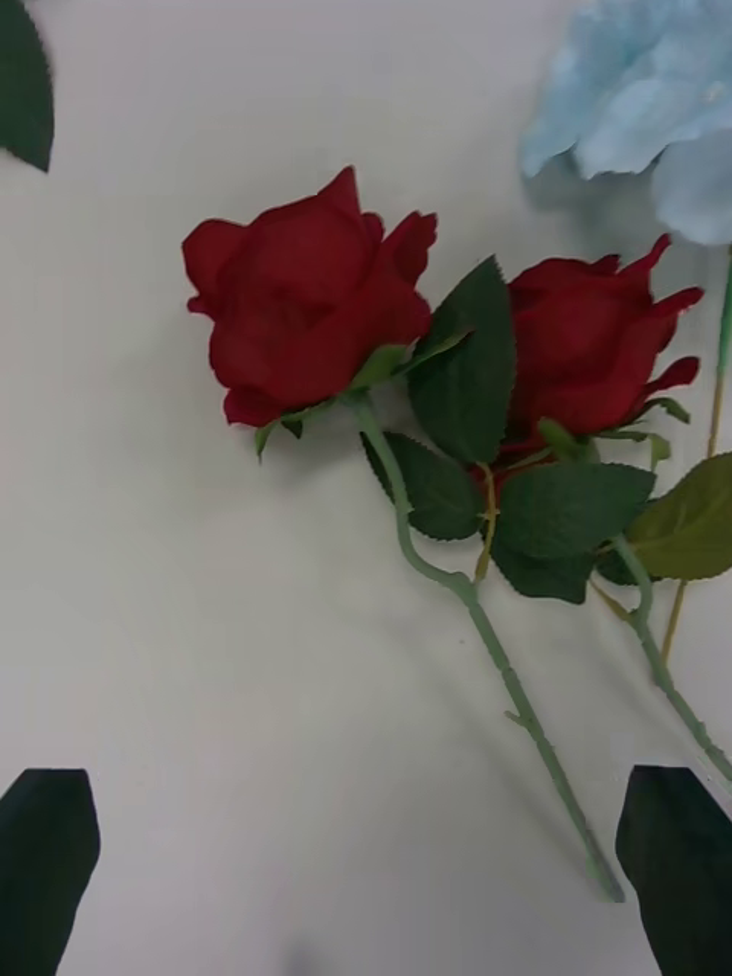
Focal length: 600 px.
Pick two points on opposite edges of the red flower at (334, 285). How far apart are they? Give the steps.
Actual size: about 7.4 cm
Edge pixels: (212, 331), (428, 250)
Size in pixels = sqrt((428 - 212)^2 + (331 - 250)^2) = 231 px
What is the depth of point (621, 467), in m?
0.195
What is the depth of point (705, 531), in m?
0.224
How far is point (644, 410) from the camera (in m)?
0.217
